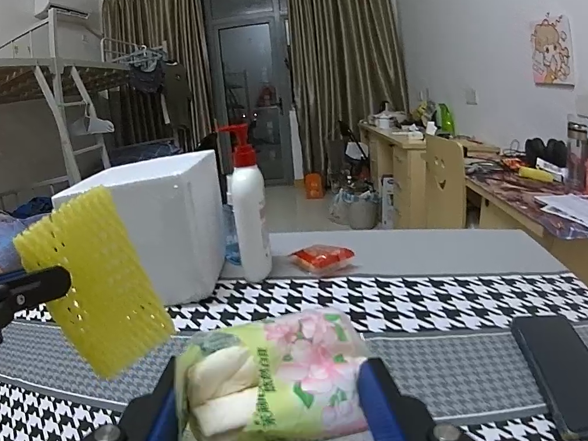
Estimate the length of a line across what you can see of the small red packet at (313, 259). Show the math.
True size ≈ 8.3 cm
Edge pixels: (291, 259), (352, 259)
Apparent size = 352 - 291 = 61 px
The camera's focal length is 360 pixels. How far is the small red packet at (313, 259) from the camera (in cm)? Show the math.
Depth = focal length * true size / apparent size = 360 * 8.3 / 61 = 49.0 cm
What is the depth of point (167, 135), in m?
3.696
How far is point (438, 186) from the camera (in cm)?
116.5
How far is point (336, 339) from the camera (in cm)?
13.0
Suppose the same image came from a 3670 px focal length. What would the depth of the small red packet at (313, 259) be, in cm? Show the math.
Depth = focal length * true size / apparent size = 3670 * 8.3 / 61 = 499.4 cm
